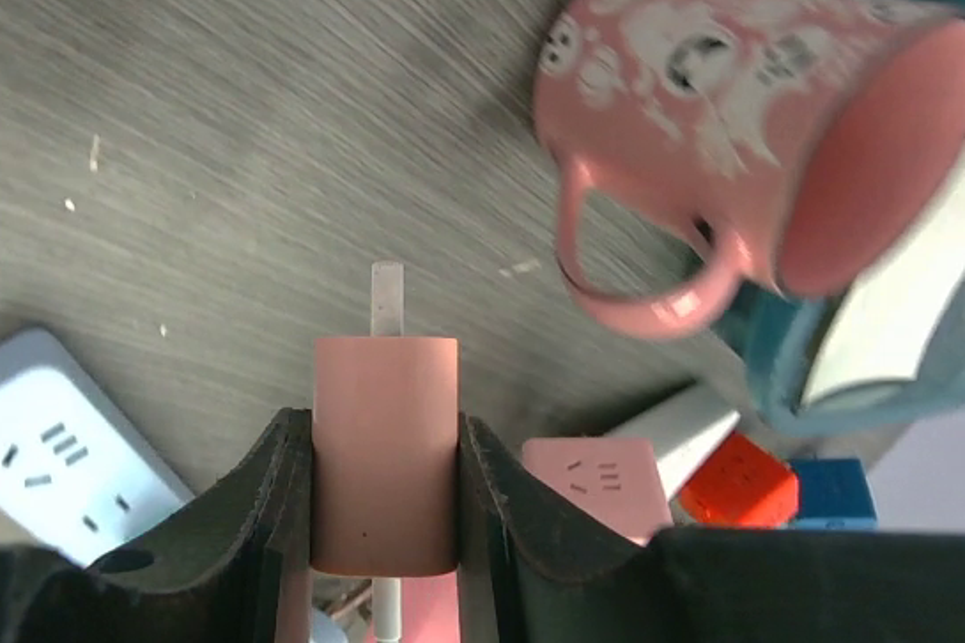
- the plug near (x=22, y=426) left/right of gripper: Left.
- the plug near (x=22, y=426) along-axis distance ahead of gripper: 3 centimetres.
